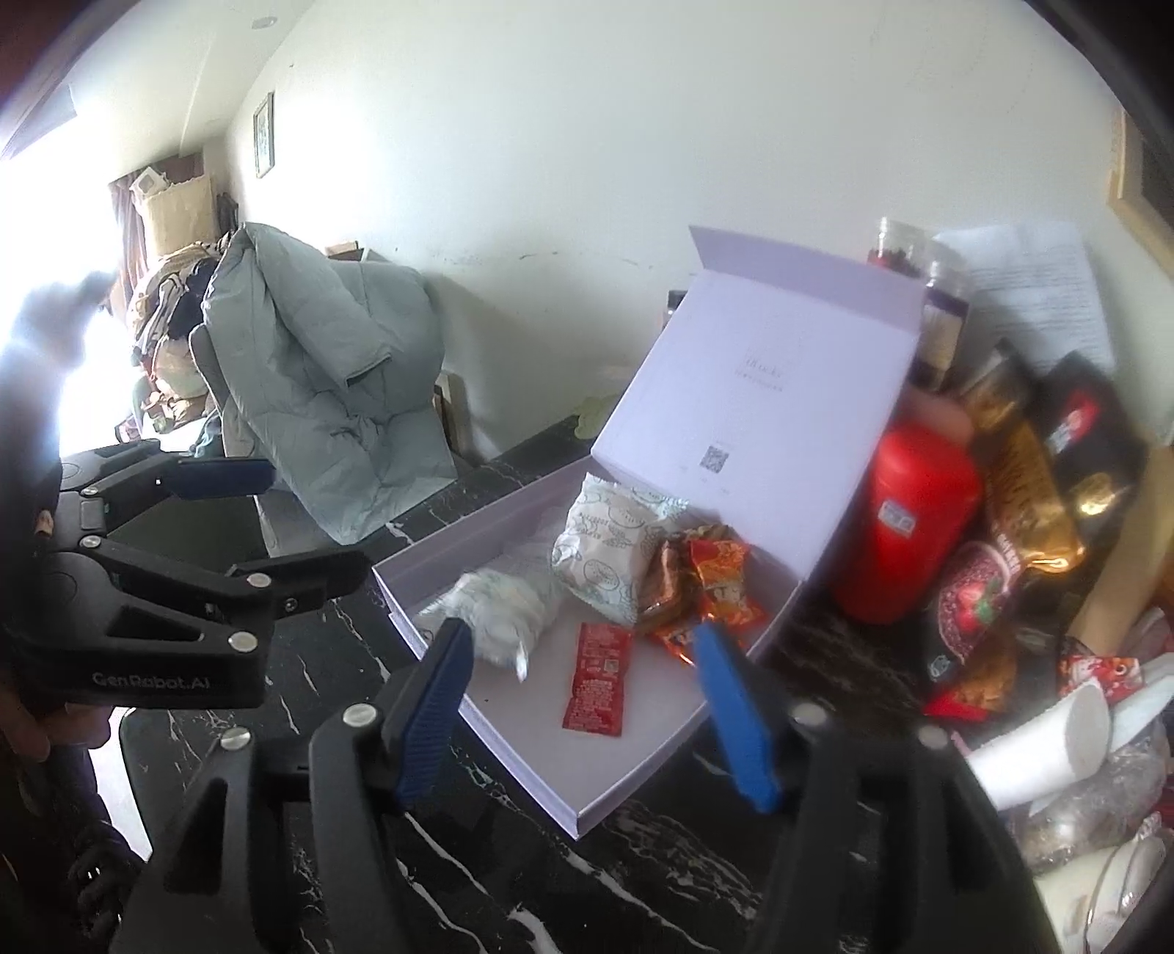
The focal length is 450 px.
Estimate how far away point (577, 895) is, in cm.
18.4
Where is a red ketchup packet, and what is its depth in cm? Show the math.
Pixel: (605, 647)
Edge pixels: (574, 674), (623, 681)
Size in the image = sqrt((623 - 574)^2 + (681 - 674)^2) = 49 px
Actual size ≈ 3.3 cm
Distance from the camera = focal length * actual size / size in the image = 450 * 3.3 / 49 = 30.3 cm
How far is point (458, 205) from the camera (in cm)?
68.9
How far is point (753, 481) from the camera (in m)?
0.33
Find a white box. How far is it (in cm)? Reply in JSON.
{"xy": [772, 379], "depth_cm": 33.6}
